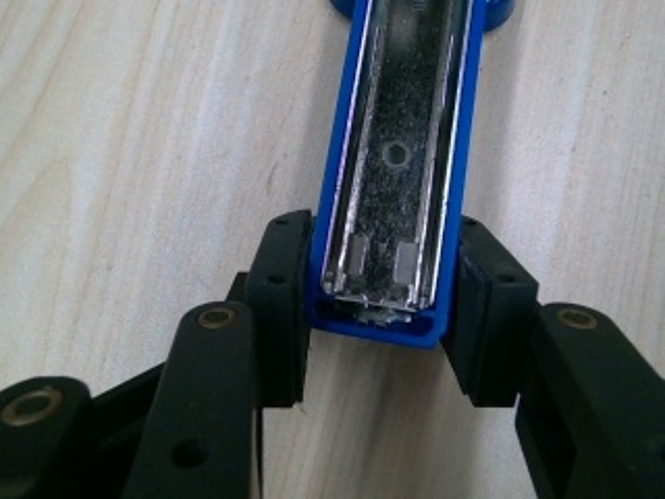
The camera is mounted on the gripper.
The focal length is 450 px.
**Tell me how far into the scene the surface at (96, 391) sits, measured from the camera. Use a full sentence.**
From the viewpoint of this photo, the surface at (96, 391) is 11.3 cm away.

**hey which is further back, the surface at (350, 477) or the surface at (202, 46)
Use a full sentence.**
Measured from the camera, the farther of the surface at (350, 477) and the surface at (202, 46) is the surface at (202, 46).

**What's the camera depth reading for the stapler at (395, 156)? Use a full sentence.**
The camera is separated from the stapler at (395, 156) by 8.9 cm.

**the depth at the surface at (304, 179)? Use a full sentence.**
In this image, the depth of the surface at (304, 179) is roughly 11.7 cm.

